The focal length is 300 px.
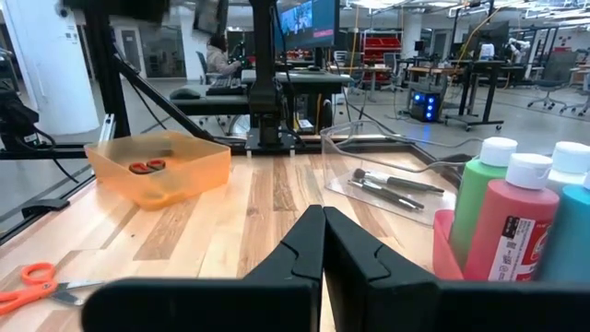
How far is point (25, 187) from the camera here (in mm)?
2430

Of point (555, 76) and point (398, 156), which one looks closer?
point (398, 156)

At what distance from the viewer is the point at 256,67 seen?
0.683m

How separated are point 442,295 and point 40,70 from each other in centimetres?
416.1

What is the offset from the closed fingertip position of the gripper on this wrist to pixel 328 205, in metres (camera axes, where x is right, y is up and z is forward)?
(0.046, -0.044, 0.400)

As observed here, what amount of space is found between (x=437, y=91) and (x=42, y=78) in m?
4.732

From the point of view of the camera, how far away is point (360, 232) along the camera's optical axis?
81 mm

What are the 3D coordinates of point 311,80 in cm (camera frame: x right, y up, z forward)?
(6.5, 36.2, 124.5)

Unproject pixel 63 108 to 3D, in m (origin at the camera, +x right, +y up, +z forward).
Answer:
(-2.527, 0.650, 3.238)

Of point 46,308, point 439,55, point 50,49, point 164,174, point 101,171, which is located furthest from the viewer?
point 439,55

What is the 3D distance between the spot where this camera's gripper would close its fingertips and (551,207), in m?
0.222

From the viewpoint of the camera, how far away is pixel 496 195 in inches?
9.63

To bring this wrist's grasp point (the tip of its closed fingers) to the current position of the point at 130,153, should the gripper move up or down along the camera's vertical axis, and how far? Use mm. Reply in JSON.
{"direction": "up", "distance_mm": 50}

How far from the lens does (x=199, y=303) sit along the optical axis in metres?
0.035

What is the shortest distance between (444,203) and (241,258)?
1.166 feet

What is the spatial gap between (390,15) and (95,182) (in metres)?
4.843

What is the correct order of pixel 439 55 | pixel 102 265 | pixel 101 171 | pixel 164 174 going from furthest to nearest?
pixel 439 55, pixel 101 171, pixel 164 174, pixel 102 265

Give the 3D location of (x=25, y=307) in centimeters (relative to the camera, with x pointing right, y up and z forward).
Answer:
(-27.1, -14.0, 30.0)

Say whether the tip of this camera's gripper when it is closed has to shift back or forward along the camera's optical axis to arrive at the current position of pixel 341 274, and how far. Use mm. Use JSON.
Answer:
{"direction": "back", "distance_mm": 33}

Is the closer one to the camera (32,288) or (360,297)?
(360,297)

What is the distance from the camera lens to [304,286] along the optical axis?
37 mm

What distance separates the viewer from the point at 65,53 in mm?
3066

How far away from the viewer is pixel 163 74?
3847 mm

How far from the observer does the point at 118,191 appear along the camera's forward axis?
0.542 m

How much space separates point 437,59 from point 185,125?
4.596m

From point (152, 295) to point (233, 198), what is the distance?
0.504 m

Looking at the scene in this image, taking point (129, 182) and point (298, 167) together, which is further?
point (298, 167)
